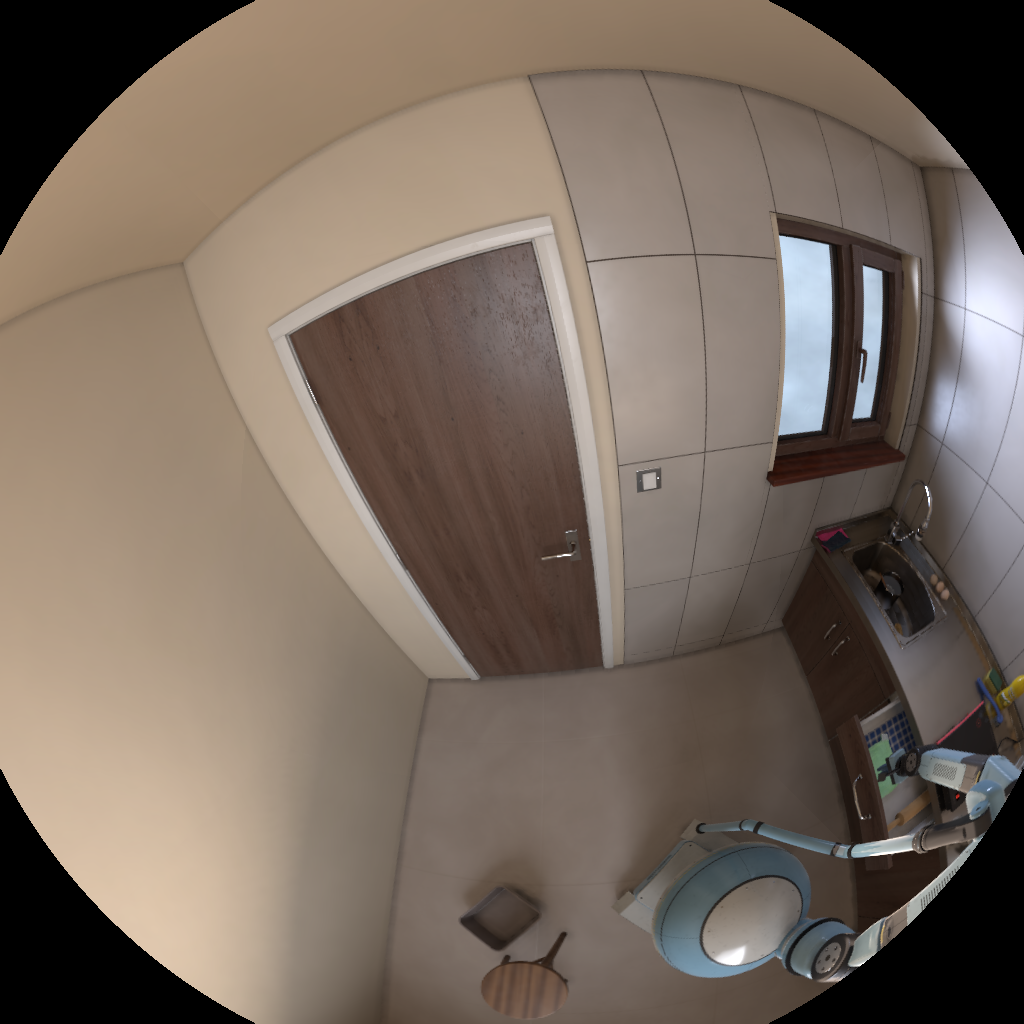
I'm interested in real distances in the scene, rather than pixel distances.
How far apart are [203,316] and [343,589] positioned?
1288 millimetres

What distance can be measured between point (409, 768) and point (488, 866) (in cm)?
71.6

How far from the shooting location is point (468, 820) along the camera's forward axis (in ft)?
4.063

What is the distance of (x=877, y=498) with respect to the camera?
3.256ft

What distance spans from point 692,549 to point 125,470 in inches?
74.69

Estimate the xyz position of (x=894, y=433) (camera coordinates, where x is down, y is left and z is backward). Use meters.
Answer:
(-0.353, -1.718, -0.825)

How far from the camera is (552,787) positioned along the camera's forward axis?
132.0 centimetres

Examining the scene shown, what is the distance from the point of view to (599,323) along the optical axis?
2.524ft

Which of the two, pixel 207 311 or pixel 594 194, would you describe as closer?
pixel 594 194

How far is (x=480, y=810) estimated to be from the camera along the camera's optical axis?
1278mm

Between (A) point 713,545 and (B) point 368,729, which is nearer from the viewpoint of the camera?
(A) point 713,545

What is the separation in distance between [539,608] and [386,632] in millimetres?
851

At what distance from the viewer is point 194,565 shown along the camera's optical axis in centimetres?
70.8

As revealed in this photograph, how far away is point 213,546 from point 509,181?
1313mm

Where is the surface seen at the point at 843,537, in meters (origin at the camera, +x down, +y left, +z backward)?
(0.116, -1.508, -1.051)

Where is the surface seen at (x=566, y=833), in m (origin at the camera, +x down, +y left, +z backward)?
(1.506, -0.255, -1.104)

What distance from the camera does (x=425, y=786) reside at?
1.422 meters

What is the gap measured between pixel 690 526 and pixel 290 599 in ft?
4.990

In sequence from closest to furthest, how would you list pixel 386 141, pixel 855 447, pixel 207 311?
1. pixel 386 141
2. pixel 207 311
3. pixel 855 447

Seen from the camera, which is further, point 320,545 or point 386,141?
point 320,545

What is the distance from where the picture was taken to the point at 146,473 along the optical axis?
565 millimetres

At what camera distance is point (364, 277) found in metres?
0.697

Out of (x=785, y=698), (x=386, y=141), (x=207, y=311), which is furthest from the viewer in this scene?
(x=785, y=698)
